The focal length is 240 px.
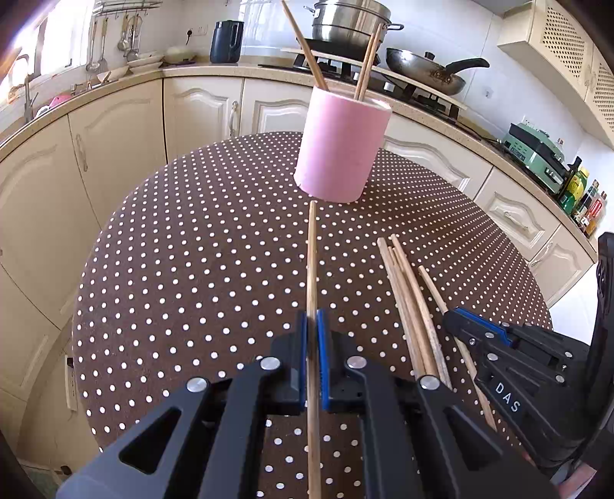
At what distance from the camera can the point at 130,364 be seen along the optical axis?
98mm

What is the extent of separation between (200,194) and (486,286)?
1.051 ft

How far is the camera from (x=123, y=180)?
2.247ft

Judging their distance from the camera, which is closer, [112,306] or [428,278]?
[112,306]

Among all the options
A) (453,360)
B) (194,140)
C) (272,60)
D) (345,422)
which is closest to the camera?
(345,422)

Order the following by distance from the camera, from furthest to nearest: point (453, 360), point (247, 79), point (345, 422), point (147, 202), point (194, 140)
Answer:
point (194, 140)
point (247, 79)
point (147, 202)
point (453, 360)
point (345, 422)

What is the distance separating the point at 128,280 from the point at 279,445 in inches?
5.78

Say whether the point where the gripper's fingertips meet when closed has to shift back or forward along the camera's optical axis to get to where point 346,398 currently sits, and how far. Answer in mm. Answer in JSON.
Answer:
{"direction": "back", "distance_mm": 67}

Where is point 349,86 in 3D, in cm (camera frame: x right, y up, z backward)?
(10.8, 46.1, -51.2)

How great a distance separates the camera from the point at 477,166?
20.84 inches

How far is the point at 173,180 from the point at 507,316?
0.398 meters

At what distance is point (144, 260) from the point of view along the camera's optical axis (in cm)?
14.8

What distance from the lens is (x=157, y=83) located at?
22.95 inches

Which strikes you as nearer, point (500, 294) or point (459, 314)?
point (459, 314)

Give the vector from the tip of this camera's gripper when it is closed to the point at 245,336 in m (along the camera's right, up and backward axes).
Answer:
(-0.038, -0.013, -0.002)

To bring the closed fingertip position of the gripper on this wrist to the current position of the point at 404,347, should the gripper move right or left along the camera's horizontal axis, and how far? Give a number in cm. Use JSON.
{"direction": "right", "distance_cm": 6.6}

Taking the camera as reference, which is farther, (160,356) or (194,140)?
(194,140)

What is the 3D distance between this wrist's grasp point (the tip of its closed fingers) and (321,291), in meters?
0.037

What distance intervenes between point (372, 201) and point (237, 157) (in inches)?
6.92

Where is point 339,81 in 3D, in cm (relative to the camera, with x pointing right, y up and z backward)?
(8.6, 49.4, -53.0)

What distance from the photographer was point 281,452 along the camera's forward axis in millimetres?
90

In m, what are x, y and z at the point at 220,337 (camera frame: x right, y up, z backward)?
(-0.053, -0.048, -0.128)

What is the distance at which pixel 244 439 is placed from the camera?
0.043 metres

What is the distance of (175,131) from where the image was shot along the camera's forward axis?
77.7cm

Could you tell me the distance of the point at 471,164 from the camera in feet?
1.755

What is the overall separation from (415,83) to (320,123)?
2.060 ft

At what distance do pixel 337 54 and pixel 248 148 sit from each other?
2.028 ft
